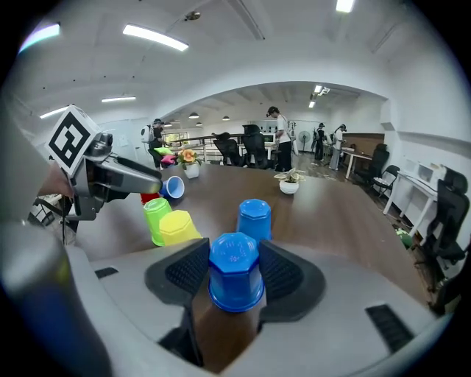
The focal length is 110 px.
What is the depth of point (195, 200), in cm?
33.9
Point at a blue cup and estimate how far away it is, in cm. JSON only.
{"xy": [254, 220], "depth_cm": 15.2}
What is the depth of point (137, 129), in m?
3.656
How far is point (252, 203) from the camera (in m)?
0.177
